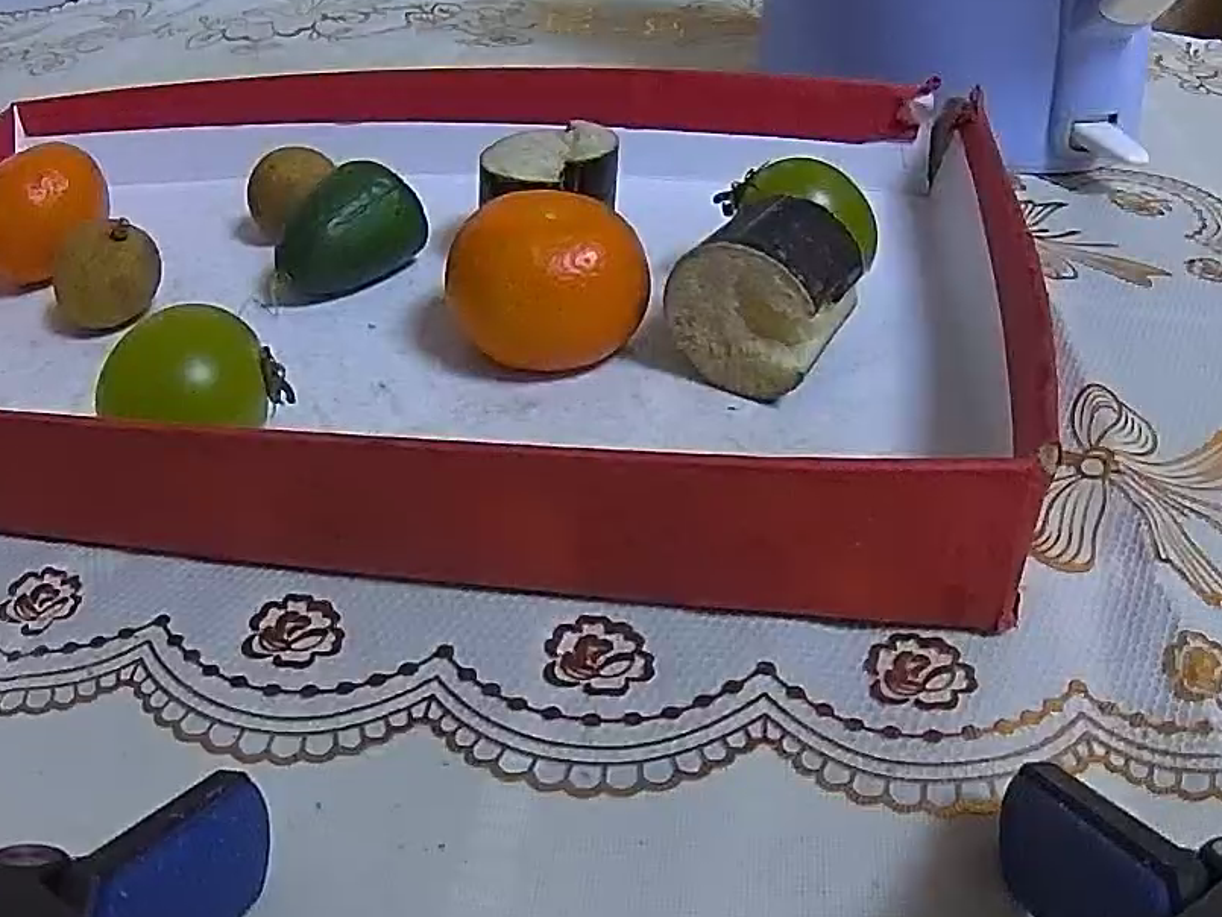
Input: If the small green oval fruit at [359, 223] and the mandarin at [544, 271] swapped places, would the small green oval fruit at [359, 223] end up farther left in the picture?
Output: no
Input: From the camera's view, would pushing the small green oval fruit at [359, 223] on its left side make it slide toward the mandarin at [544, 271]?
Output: yes
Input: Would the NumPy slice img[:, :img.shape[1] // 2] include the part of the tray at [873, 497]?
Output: no
